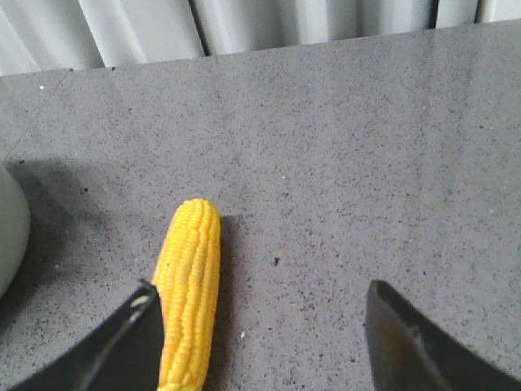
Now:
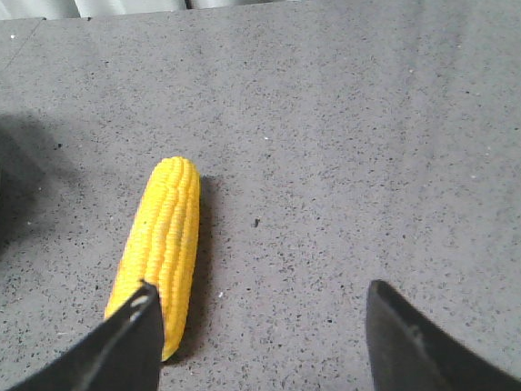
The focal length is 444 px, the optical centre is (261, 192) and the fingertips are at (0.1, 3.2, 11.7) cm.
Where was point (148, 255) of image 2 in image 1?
[171, 297]
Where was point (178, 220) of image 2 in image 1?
[200, 261]
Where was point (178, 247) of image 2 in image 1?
[200, 288]
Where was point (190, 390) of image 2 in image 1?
out of view
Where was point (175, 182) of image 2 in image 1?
[196, 224]
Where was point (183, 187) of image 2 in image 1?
[204, 229]
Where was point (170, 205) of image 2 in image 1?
[192, 247]
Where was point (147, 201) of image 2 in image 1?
[170, 243]
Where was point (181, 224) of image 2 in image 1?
[203, 265]
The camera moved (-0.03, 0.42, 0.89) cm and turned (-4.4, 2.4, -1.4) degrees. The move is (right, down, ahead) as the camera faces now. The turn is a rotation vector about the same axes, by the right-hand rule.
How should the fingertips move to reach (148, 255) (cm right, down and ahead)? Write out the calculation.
In image 1: (171, 297)
Lens distortion: small
Without the rotation = (171, 297) rotated by (4.4, -2.4, 1.4) degrees = (151, 260)
Disparity in y = 260 - 255 = 5 px, too small to triangulate
Depth by eye ~ 28.7 cm
Right of the camera = (x - centre x) * depth / focal length = (148 - 261) * 28.7 / 444 = -7.3 cm
Down from the camera = (y - centre y) * depth / focal length = (255 - 192) * 28.7 / 444 = 4.1 cm
From the fingertips = (right, down, depth) - fingertips = (-7.3, 4.1, 28.7) - (0.1, 3.2, 11.7) = (-7.4, 0.9, 17.0) cm
Between the fingers? no
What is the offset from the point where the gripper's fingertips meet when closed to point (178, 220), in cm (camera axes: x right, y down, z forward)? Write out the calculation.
In image 1: (200, 261)
Lens distortion: small
Without the rotation = (200, 261) rotated by (4.4, -2.4, 1.4) degrees = (180, 225)
Disparity in y = 225 - 220 = 5 px, too small to triangulate
Depth by eye ~ 31.1 cm
Right of the camera = (x - centre x) * depth / focal length = (178 - 261) * 31.1 / 444 = -5.8 cm
Down from the camera = (y - centre y) * depth / focal length = (220 - 192) * 31.1 / 444 = 2.0 cm
From the fingertips = (right, down, depth) - fingertips = (-5.8, 2.0, 31.1) - (0.1, 3.2, 11.7) = (-5.9, -1.2, 19.4) cm
Between the fingers? no
